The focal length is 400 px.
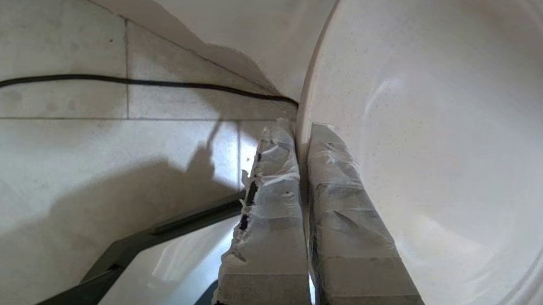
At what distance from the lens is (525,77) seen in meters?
0.186

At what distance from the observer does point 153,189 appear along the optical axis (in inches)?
25.57

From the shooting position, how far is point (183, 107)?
2.143ft

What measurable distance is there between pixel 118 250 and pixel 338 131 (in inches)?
15.39

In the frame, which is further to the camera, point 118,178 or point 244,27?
point 118,178

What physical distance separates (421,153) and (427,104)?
0.022 metres

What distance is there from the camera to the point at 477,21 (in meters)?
0.174

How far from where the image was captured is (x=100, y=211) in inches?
24.60

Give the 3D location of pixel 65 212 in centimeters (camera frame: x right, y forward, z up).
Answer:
(-32.1, 60.8, -9.3)

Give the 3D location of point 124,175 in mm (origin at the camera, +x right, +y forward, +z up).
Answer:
(-237, 633, -37)

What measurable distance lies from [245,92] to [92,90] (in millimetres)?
241

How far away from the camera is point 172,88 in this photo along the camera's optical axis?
64.5 cm

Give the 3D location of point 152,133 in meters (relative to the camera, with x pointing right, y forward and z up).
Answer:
(-0.194, 0.641, 0.030)

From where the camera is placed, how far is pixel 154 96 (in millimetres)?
636

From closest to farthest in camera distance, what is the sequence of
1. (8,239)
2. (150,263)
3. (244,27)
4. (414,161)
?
(414,161)
(244,27)
(150,263)
(8,239)

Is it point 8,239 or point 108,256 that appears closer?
point 108,256

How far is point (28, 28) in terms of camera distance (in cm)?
57.1

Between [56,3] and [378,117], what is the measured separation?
58.9 centimetres

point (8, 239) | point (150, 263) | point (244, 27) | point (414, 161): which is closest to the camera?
point (414, 161)

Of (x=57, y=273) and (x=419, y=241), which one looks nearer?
(x=419, y=241)

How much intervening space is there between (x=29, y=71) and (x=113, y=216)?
250 mm

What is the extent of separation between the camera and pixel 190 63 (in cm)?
64.9

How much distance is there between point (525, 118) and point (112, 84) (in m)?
0.570
